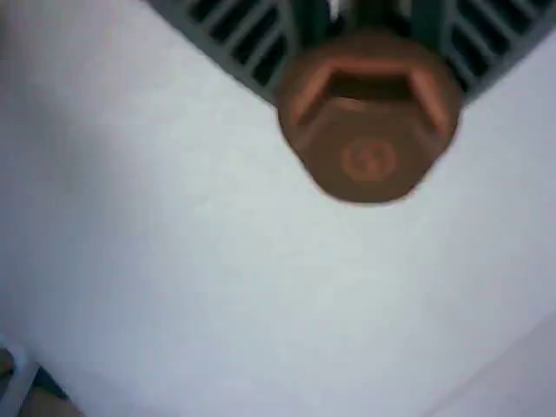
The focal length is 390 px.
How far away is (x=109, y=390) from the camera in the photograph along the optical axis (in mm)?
303

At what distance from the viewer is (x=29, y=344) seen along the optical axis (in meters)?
0.307

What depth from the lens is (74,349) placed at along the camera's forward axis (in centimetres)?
30.8

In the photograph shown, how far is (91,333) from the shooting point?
311mm

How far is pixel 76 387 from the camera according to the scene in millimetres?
302

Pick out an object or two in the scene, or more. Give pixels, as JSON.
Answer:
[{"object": "copper bolt", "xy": [370, 122]}]

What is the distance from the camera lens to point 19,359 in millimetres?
304
